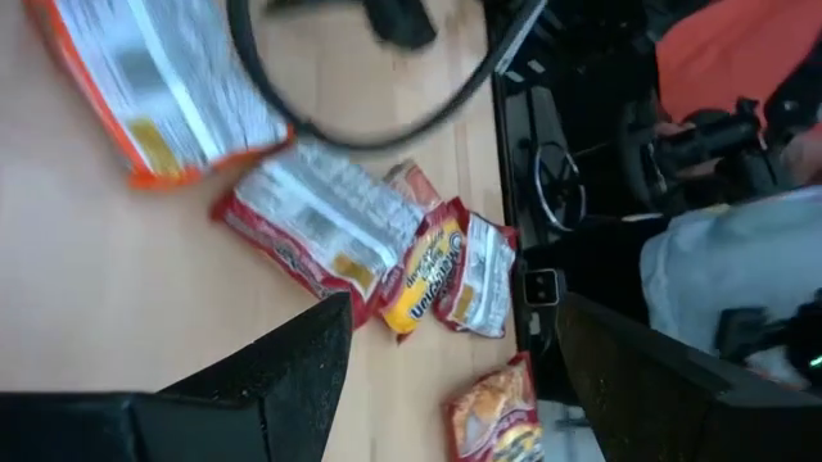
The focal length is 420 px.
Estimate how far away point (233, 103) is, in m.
0.280
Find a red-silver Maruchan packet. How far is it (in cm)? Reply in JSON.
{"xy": [324, 217], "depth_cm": 30.5}
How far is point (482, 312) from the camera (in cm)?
43.0
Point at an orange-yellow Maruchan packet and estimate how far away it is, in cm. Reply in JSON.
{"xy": [144, 51], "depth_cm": 24.1}
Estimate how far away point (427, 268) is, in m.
0.384
